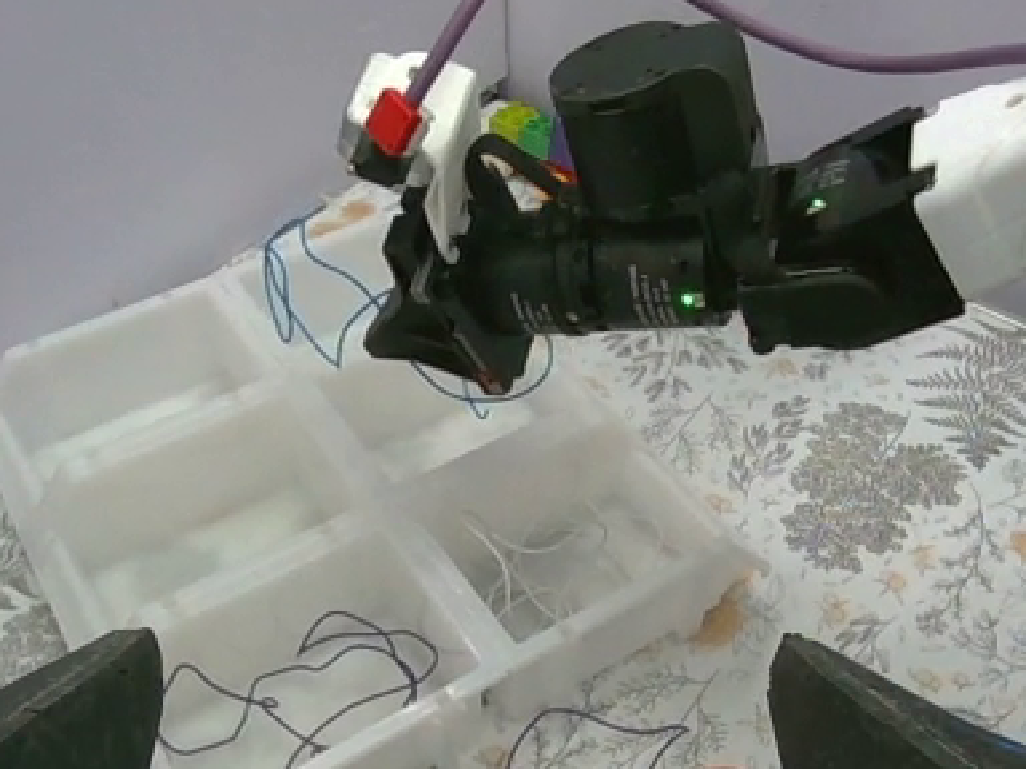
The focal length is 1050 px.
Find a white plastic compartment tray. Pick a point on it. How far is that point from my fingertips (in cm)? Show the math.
Where the fingertips would meet: at (466, 660), depth ≈ 14.9 cm
White plastic compartment tray: at (209, 484), depth ≈ 63.9 cm
Ahead = object depth − fingertip depth = 63.9 − 14.9 = 49.0 cm
Right of the fingertips ≈ -16.1 cm
Down from the fingertips ≈ -4.8 cm
Total distance = √(ahead² + right² + down²) = √(49.0² + (-16.1)² + (-4.8)²) = 51.8 cm
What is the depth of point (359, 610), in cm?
58.2
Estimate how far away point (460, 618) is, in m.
0.524
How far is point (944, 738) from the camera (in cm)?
10.2
